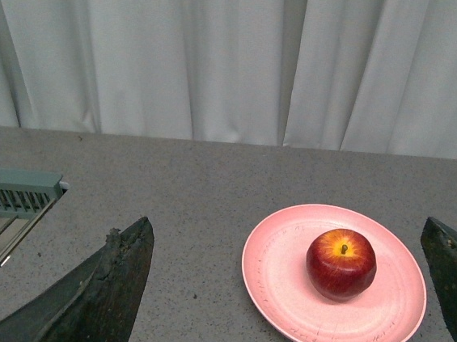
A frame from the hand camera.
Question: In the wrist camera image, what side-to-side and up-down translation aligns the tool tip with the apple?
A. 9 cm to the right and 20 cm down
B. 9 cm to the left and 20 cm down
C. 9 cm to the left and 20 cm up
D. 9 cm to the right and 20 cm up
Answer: A

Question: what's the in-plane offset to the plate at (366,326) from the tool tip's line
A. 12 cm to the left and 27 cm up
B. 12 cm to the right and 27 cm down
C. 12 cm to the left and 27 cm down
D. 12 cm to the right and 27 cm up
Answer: B

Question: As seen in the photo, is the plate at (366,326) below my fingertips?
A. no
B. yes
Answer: B

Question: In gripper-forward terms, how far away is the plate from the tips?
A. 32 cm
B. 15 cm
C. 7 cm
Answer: B

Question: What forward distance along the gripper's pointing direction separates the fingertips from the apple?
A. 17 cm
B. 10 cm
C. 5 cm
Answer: A

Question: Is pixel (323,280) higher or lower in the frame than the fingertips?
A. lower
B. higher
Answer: A

